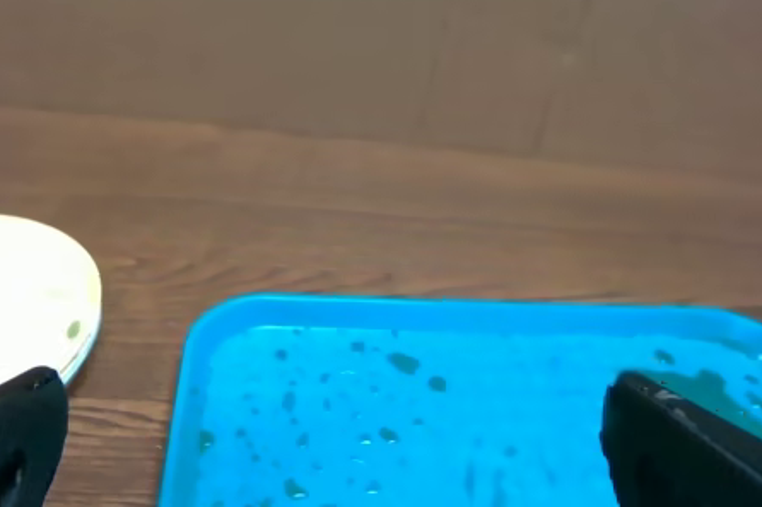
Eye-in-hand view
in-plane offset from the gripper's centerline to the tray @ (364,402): 2 cm right / 16 cm down.
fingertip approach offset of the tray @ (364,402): 15 cm.
